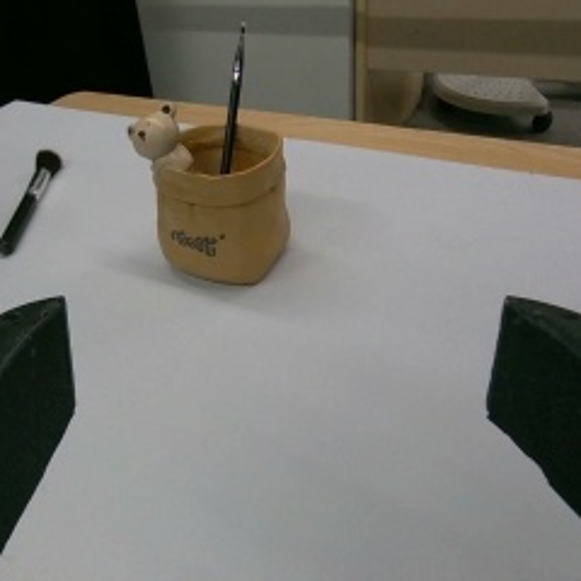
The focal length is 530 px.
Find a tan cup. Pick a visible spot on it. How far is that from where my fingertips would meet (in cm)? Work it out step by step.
Where the fingertips would meet: at (274, 321), depth ≈ 11.2 cm
Tan cup: at (221, 211), depth ≈ 29.2 cm
Ahead = object depth - fingertip depth = 29.2 - 11.2 = 18.0 cm
Right of the fingertips ≈ -1.5 cm
Down from the fingertips ≈ -5.0 cm
Total distance = √(ahead² + right² + down²) = √(18.0² + (-1.5)² + (-5.0)²) = 18.7 cm
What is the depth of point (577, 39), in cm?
119.8
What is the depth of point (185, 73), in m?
1.719
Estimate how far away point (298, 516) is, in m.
0.209
